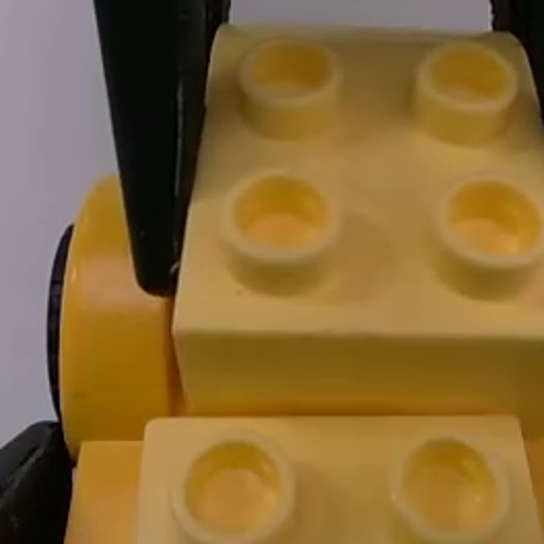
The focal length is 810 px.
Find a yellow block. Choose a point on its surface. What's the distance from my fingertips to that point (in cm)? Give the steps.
Where the fingertips would meet: pixel (331, 466), depth: about 9.5 cm
Yellow block: pixel (380, 264), depth: about 7.1 cm
Ahead = object depth - fingertip depth = 7.1 - 9.5 = -2.4 cm
Right of the fingertips: about 0.4 cm
Down from the fingertips: about -2.7 cm
Straight-line distance = sqrt(ahead^2 + right^2 + down^2) = sqrt((-2.4)^2 + 0.4^2 + (-2.7)^2) = 3.6 cm
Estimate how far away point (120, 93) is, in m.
0.072
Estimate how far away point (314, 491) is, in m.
0.064
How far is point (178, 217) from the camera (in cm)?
7.7
